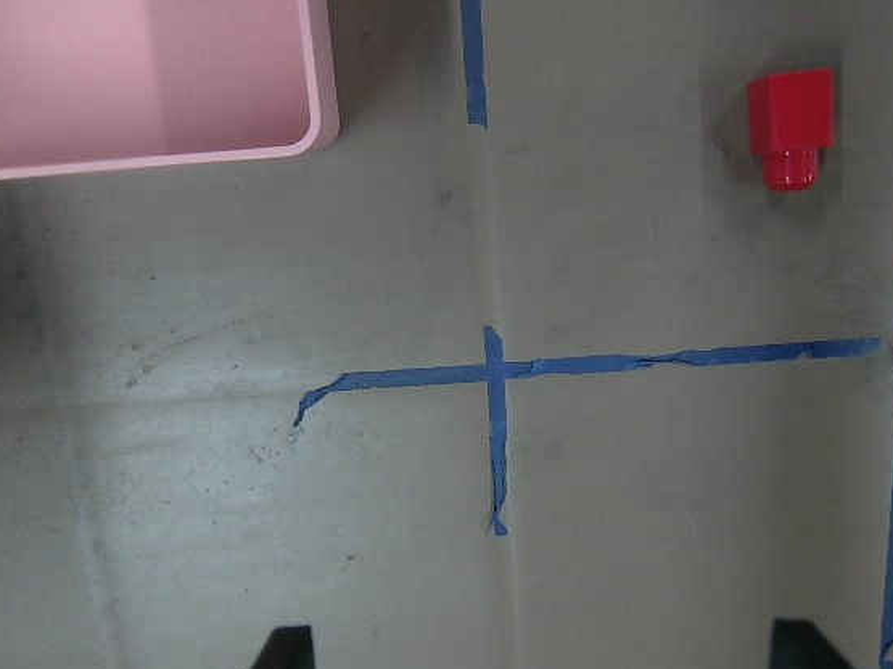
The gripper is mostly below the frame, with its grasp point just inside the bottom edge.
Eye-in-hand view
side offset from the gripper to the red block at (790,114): 14 centimeters to the right
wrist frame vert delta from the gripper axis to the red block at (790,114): 16 centimeters up
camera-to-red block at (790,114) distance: 37 centimeters
